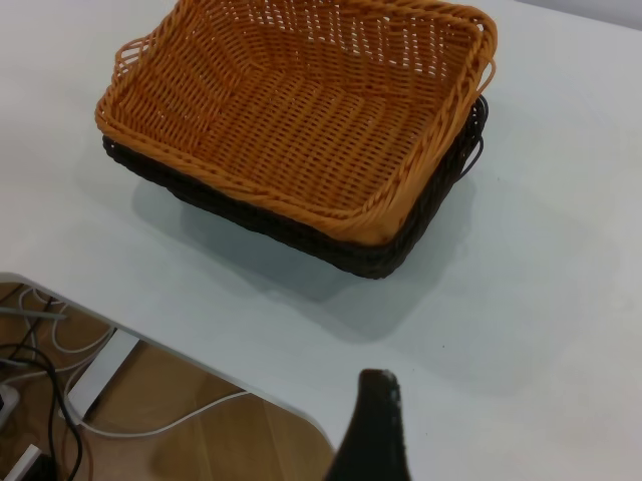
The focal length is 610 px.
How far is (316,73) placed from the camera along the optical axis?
588 mm

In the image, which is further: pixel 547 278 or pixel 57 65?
pixel 57 65

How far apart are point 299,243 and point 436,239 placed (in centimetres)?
15.5

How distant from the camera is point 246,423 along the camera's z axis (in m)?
1.32

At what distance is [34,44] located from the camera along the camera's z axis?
2.521 feet

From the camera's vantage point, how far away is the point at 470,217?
0.57 m

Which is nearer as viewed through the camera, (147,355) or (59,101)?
(59,101)

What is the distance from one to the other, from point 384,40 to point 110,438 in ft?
3.71

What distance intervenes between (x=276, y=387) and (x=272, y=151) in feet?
0.69

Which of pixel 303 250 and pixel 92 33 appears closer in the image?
pixel 303 250

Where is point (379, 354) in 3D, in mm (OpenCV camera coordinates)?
(53, 89, 503)

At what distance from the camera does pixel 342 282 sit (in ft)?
1.78

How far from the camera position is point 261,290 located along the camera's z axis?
54.6 centimetres

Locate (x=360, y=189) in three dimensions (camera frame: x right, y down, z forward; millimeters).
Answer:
(37, -46, 496)

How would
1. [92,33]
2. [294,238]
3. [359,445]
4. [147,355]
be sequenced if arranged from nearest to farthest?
[359,445] → [294,238] → [92,33] → [147,355]

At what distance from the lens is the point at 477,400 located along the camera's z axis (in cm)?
47.6

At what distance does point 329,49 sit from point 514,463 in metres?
0.38

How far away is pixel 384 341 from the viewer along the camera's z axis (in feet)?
1.67

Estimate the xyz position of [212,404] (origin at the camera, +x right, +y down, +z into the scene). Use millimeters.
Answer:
(-227, 349, 1346)

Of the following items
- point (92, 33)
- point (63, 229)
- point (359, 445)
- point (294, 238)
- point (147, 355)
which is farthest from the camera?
point (147, 355)

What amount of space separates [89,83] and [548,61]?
52.0 centimetres

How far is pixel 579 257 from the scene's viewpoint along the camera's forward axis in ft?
1.77

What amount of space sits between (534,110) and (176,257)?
393 mm
